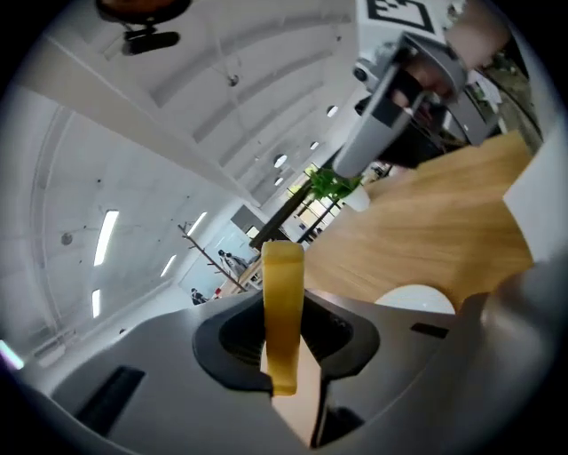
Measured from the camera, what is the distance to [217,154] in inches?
143.94

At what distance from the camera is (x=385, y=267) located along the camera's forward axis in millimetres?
249

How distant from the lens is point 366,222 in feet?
1.444

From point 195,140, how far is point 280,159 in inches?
103.54

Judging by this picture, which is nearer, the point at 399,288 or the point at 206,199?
the point at 399,288

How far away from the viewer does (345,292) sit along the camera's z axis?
294mm

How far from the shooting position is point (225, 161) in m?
4.190

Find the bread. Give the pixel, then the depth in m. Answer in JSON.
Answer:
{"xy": [282, 310], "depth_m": 0.076}

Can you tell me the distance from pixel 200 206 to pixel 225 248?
2.069 metres

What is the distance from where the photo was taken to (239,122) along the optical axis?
3219 mm

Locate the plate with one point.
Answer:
[416,299]

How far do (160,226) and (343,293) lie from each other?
5278mm

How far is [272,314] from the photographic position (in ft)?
0.254

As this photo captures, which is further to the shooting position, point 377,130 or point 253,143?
point 253,143

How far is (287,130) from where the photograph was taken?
5183mm

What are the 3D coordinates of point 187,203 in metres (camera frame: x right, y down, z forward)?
(-3.393, -0.809, 4.135)

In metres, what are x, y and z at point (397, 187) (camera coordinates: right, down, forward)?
(0.434, -0.144, 0.407)

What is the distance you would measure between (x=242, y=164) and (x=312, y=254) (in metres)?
5.562
